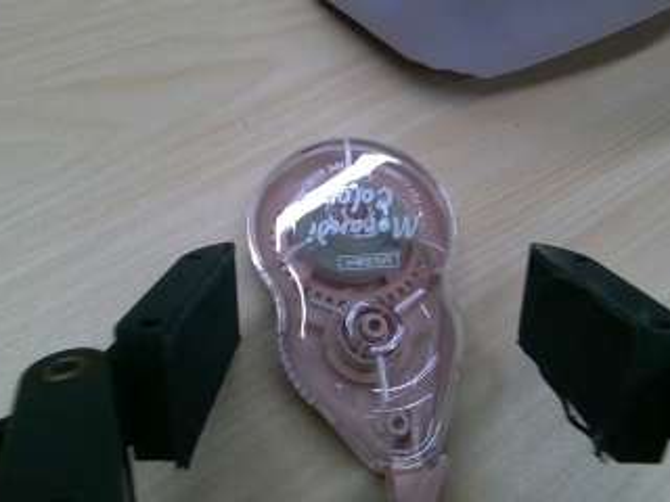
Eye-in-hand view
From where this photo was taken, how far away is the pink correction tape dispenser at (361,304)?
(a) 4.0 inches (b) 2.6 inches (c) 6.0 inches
(a)
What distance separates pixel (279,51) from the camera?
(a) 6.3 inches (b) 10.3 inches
(a)
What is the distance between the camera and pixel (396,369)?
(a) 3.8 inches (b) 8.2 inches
(a)
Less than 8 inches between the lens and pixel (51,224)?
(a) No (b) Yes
(b)
